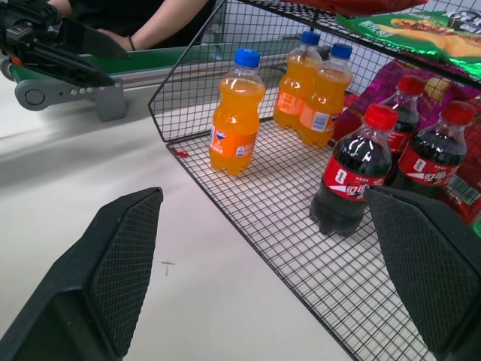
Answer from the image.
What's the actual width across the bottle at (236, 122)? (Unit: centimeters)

5 cm

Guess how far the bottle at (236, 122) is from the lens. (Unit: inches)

14 in

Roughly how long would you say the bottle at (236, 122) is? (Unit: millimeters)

154 mm

